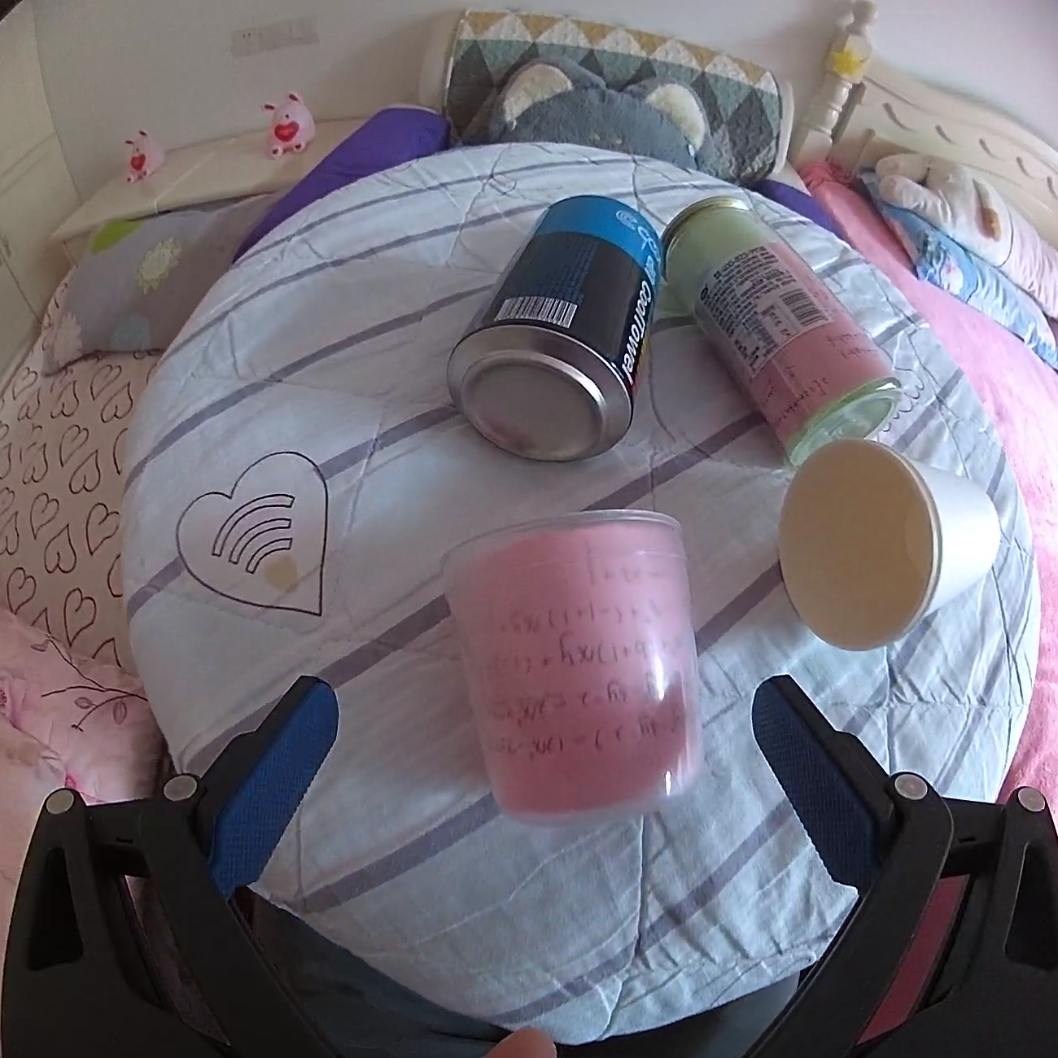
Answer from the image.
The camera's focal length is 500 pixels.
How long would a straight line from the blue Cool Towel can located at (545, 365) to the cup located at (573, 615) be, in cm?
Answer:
7.8 cm
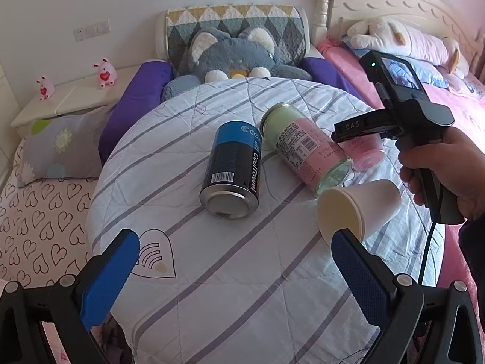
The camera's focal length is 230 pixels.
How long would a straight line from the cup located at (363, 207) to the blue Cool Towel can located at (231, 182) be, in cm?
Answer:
13.4 cm
